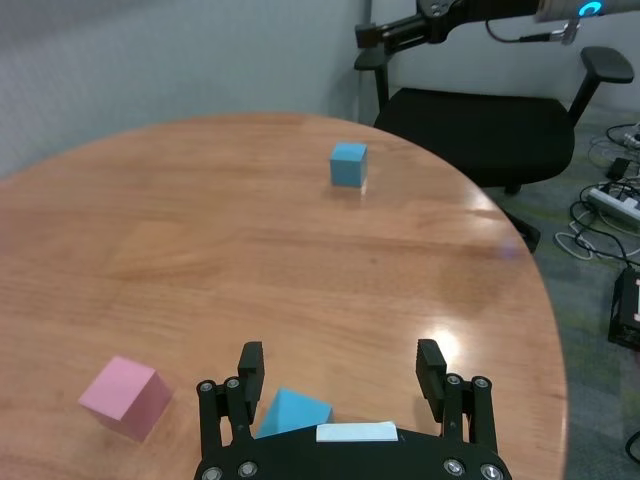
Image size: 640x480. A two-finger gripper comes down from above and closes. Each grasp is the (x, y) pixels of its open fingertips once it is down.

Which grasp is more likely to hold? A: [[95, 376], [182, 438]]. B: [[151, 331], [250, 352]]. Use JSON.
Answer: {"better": "A", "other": "misses"}

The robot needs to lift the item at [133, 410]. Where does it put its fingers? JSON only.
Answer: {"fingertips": [[75, 435], [190, 392]]}

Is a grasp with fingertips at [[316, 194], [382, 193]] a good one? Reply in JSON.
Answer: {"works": false, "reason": "misses"}

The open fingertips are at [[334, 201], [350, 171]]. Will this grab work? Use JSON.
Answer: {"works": false, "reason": "finger_hits_object"}

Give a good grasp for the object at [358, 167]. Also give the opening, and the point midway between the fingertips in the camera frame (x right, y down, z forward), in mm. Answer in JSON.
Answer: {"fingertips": [[324, 170], [376, 174]], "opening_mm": 53, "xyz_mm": [34, -71, 389]}

